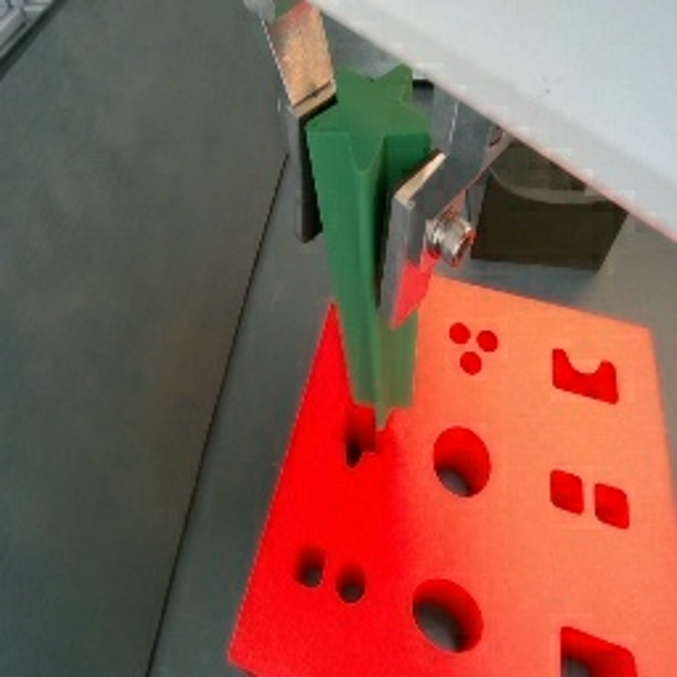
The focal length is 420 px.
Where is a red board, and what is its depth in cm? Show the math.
Location: (519, 511)
Endpoints: (281, 477), (667, 477)
Size in pixels = 667 - 281 = 386 px
Actual size ≈ 23.4 cm
Distance = focal length · actual size / size in pixels = 420 · 23.4 / 386 = 25.5 cm
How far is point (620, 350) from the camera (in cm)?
28.8
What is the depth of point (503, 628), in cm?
21.7
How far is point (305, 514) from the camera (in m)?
0.25
